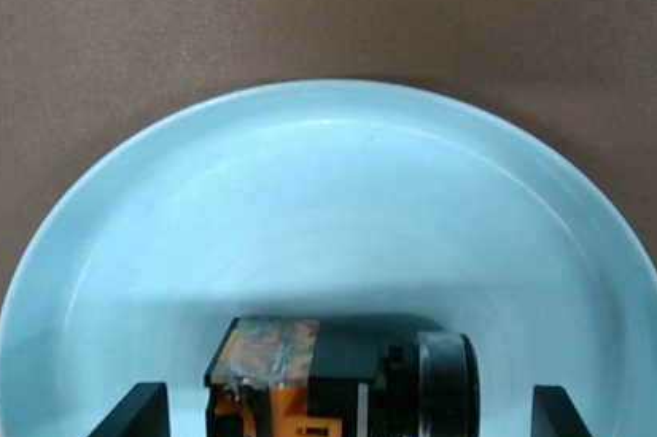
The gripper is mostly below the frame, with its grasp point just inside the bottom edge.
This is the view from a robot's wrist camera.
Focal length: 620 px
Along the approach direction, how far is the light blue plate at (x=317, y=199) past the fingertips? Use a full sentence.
The forward offset of the light blue plate from the gripper's fingertips along the tool axis is 0.8 centimeters.
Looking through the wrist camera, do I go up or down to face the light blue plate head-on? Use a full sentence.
Judging by the wrist camera, the tool tip reaches alignment with the light blue plate by moving up.
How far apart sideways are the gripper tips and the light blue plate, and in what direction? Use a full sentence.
The left-right offset of the light blue plate with respect to the end effector is 0.9 centimeters to the left.
